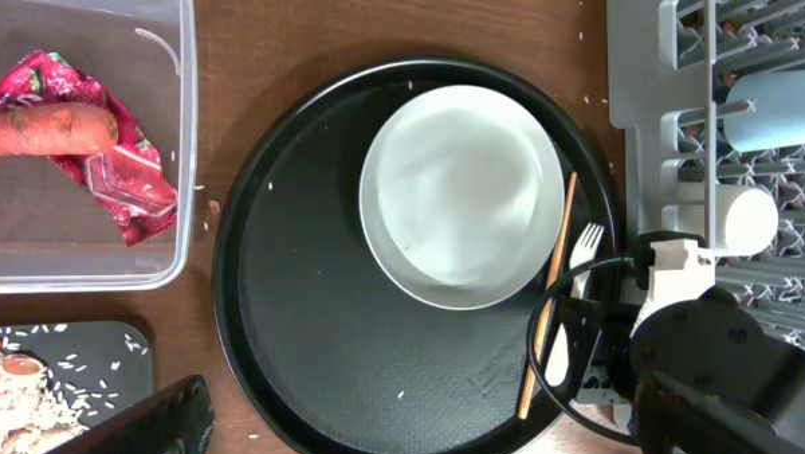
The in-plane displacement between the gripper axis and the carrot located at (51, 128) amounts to 22.8 cm to the left and 1.9 cm up.
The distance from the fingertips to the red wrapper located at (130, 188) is 29.1 cm.
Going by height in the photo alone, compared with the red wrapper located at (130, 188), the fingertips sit lower.
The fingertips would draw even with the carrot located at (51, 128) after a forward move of 19.5 cm.
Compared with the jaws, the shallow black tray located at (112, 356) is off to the left.
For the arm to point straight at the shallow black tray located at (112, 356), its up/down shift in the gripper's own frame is 13.3 cm down.
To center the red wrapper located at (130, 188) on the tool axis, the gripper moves 20.1 cm to the left and 2.4 cm down.
